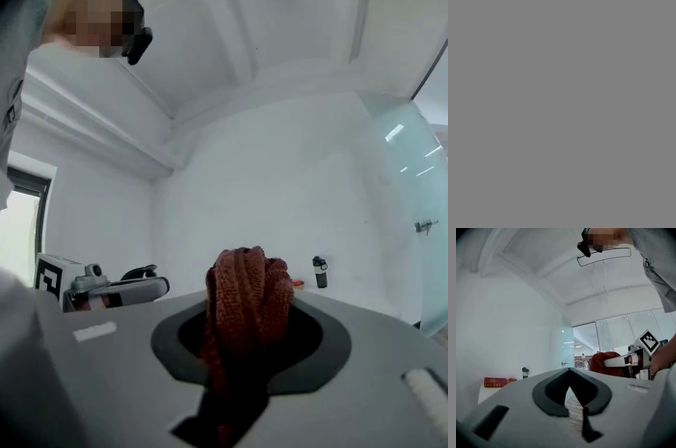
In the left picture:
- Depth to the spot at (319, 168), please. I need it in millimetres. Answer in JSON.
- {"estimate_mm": 987}
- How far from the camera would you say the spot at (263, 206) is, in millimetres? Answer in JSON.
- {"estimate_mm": 1153}
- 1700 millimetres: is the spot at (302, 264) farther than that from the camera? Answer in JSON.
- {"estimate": false}
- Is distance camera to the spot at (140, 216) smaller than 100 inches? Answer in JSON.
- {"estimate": true}
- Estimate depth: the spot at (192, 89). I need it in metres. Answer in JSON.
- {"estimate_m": 1.683}
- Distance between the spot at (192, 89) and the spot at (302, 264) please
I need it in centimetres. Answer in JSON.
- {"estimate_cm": 263.3}
